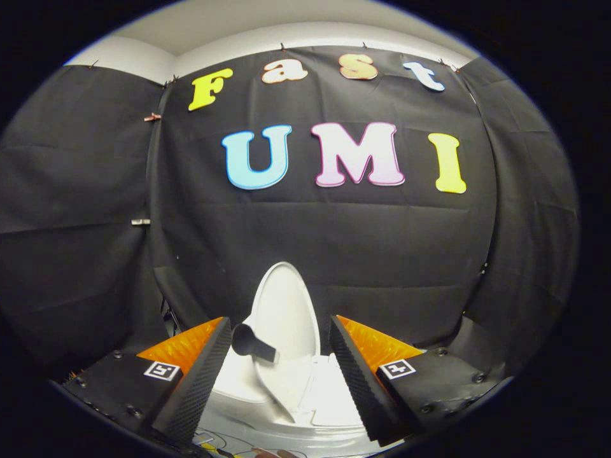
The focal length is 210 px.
In this image, the depth of the spot at <266, 176> is roughly 82.4 cm.
Relative to the camera, the spot at <238, 154> sits at a depth of 84.2 cm.
Looking through the camera, the spot at <350, 138> is about 74.7 cm away.
From the viewpoint of this photo, the spot at <333, 126> is 75.5 cm away.
